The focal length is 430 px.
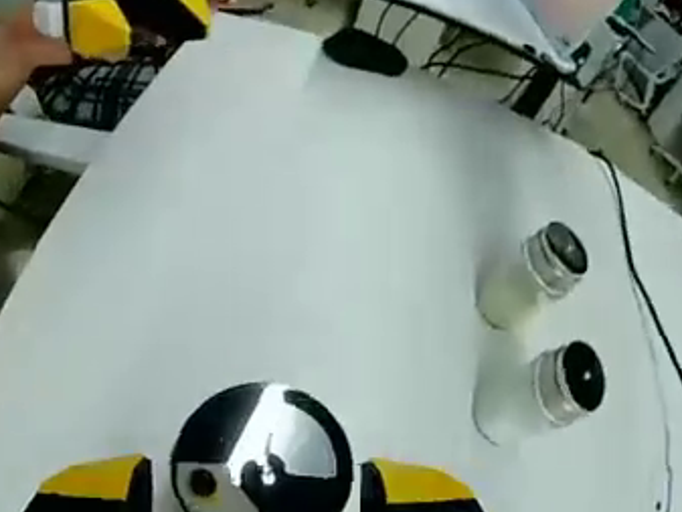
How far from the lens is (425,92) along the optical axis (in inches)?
19.29

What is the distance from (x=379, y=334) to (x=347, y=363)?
1.29 inches

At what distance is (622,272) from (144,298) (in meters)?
0.51

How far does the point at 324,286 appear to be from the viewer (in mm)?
296

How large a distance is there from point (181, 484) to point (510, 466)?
25.2 cm

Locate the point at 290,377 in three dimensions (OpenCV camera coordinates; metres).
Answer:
(-0.030, 0.074, 0.252)

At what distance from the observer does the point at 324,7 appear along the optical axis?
7.319 ft

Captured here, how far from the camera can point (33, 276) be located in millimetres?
228

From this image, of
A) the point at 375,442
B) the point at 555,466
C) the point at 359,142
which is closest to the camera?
the point at 375,442

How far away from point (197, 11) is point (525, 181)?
1.310 ft

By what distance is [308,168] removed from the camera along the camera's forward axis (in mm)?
354

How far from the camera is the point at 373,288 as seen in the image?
30.8 cm

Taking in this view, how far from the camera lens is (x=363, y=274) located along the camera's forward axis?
312 millimetres

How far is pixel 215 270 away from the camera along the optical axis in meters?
0.28

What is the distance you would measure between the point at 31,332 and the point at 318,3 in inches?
101.16

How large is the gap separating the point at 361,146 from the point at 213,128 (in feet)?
0.45

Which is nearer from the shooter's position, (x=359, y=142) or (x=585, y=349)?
(x=585, y=349)

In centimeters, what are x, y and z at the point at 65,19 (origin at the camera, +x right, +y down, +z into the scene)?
(-13.2, -12.4, 15.9)

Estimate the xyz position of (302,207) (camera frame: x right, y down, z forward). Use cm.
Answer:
(-2.9, -3.8, 32.9)

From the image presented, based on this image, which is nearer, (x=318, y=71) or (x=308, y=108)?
(x=308, y=108)

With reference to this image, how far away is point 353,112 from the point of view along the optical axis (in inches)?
16.49

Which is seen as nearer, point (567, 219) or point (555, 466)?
point (555, 466)

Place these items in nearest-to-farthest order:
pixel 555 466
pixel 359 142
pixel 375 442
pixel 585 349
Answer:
pixel 585 349
pixel 375 442
pixel 555 466
pixel 359 142
